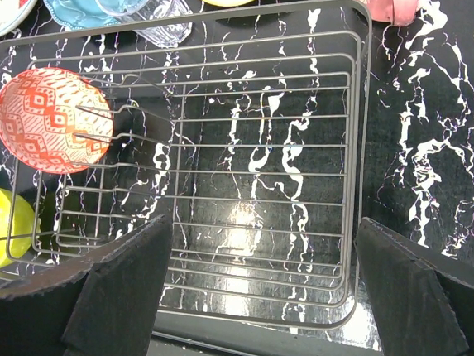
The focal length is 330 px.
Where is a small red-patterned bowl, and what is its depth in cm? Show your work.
Pixel: (46, 117)
Edge pixels: (55, 67), (55, 173)
Size in the image = 173 - 67 = 106 px
Actual size ≈ 11.6 cm
Distance = focal length × actual size / size in the image = 330 × 11.6 / 106 = 36.1 cm
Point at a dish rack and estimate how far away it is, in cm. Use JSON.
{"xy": [270, 146], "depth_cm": 37.2}
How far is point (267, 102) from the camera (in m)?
0.380
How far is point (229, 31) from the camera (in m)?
0.403
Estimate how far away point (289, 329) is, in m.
0.349
